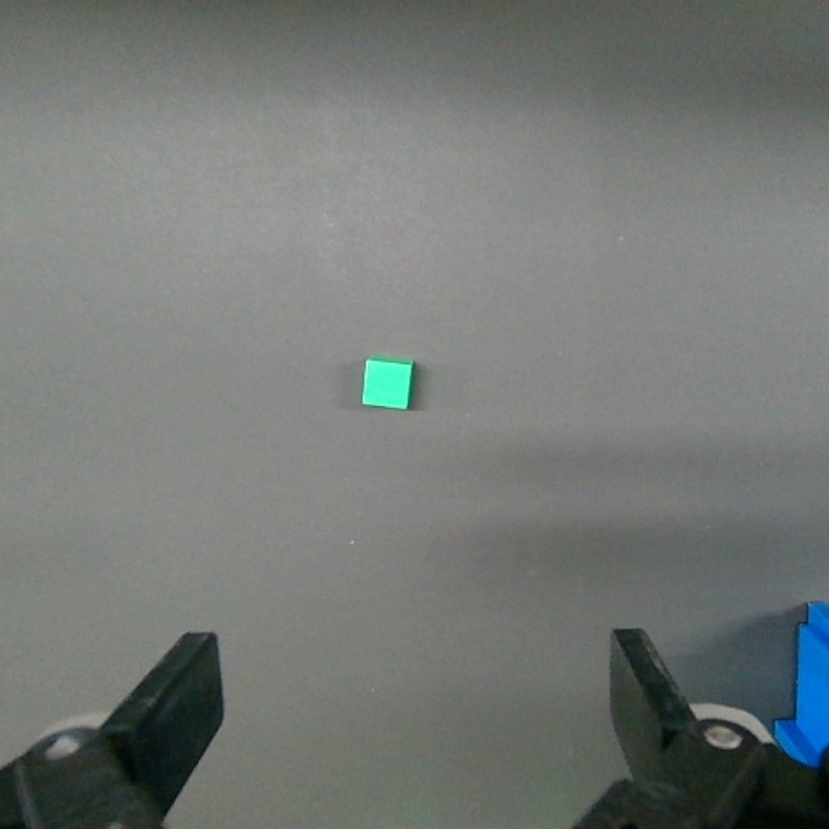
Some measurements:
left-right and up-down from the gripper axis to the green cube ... Left: 4.8cm; up: 5.9cm
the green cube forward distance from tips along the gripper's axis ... 37.9cm
